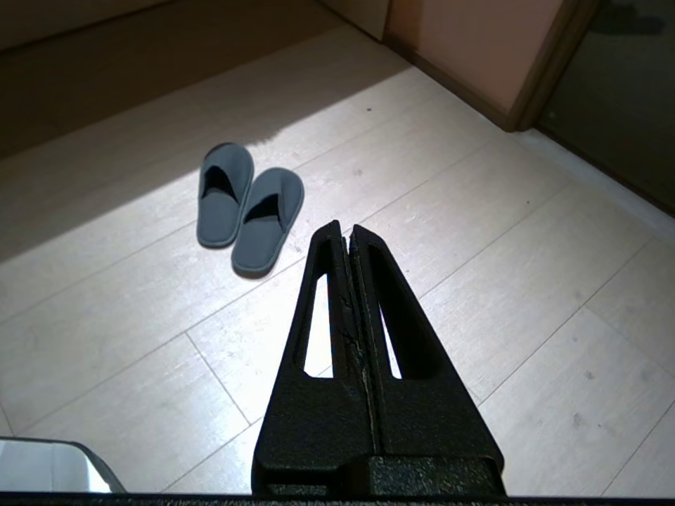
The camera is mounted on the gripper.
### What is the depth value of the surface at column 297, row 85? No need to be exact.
1177 millimetres

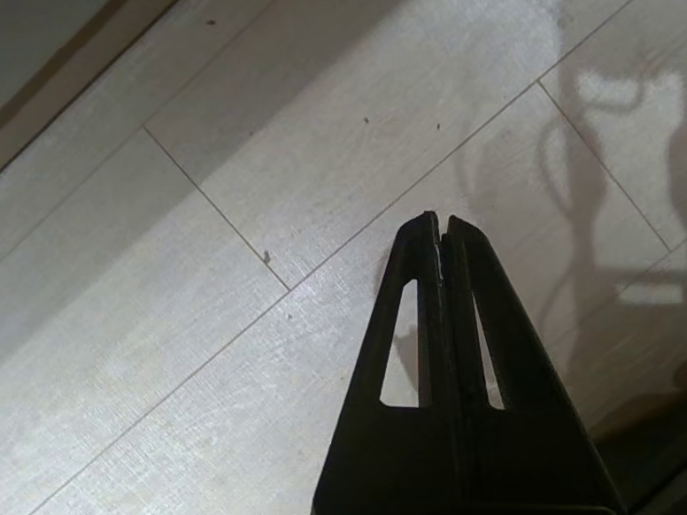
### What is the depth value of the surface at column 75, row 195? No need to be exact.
541 millimetres

